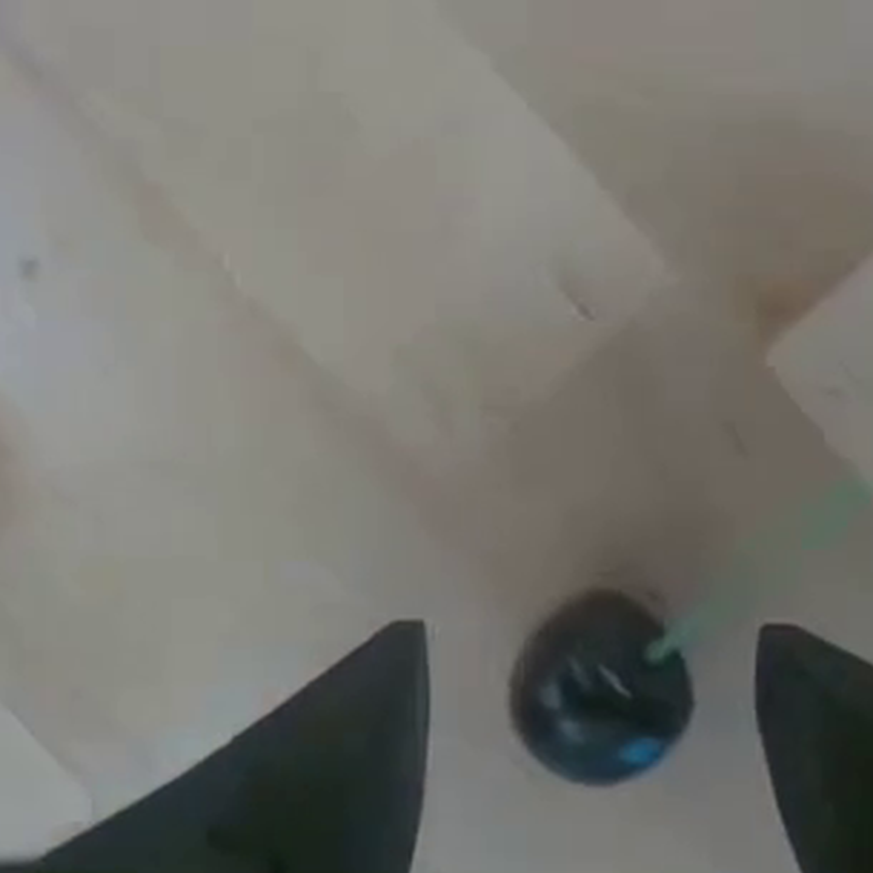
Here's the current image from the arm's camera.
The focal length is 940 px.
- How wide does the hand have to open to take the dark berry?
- About 1.0 in.
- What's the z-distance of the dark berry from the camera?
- About 4.8 in.
